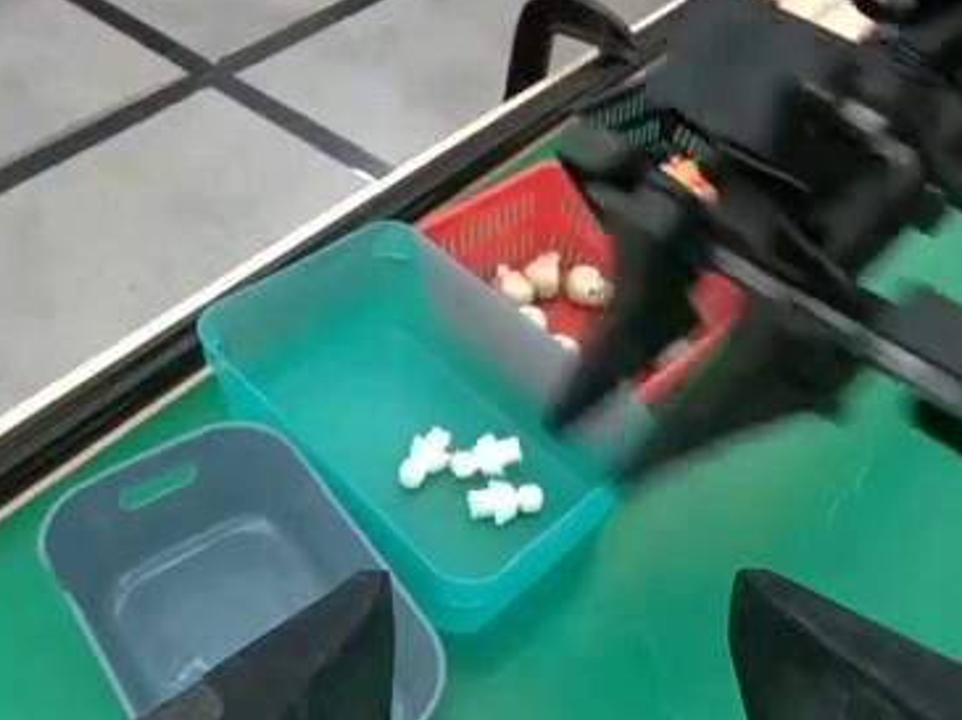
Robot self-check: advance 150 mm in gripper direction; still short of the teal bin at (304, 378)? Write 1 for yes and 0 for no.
1
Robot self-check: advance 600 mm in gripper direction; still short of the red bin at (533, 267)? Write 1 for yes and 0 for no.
0
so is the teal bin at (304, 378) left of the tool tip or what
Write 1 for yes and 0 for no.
1
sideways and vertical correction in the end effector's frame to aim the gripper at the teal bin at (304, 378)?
left 106 mm, then down 55 mm
